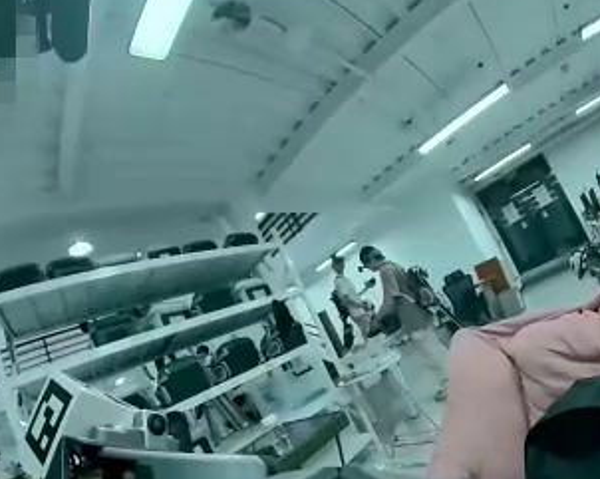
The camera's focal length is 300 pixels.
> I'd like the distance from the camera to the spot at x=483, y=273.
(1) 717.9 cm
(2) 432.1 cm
2
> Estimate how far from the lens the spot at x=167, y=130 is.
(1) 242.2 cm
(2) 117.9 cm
1
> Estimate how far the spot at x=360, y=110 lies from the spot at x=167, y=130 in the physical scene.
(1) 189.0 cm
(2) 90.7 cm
1
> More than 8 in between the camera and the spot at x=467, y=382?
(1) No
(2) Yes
2
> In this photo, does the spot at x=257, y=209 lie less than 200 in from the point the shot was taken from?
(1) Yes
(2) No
1
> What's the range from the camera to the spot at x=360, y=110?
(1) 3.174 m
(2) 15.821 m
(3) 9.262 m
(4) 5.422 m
1
